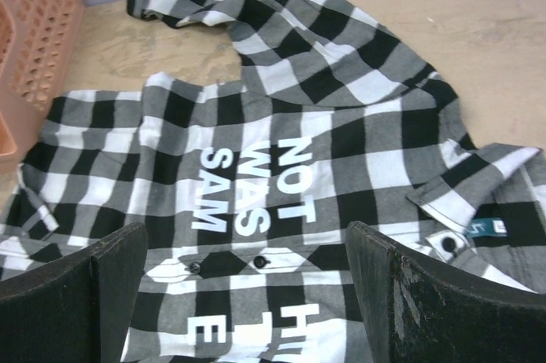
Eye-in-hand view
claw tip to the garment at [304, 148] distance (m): 0.236
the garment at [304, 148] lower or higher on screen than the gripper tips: higher
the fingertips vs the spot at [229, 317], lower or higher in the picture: higher
